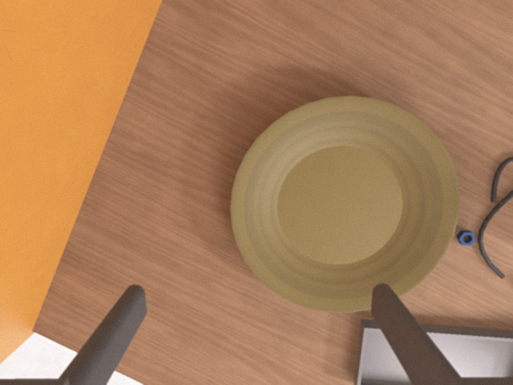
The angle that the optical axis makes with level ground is 76 deg.
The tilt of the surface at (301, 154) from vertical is 73 deg.
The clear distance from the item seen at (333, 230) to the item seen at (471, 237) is 23 mm.
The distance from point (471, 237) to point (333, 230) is 157 mm.
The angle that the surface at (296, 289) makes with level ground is 25 deg.
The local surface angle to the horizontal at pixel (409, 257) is 25 deg.
